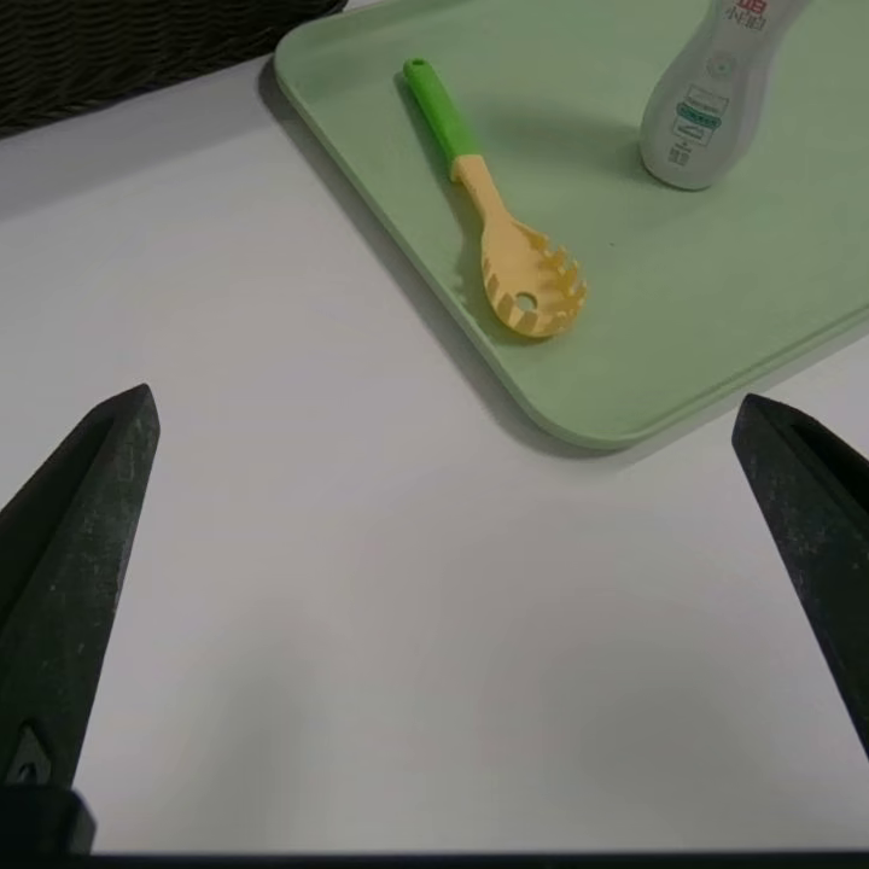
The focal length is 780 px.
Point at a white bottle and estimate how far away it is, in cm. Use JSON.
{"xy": [707, 94], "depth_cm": 31.7}
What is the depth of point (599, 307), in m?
0.32
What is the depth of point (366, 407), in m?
0.29
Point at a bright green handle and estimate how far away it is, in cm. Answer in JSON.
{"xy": [456, 140], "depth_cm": 34.5}
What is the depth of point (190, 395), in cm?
29.2
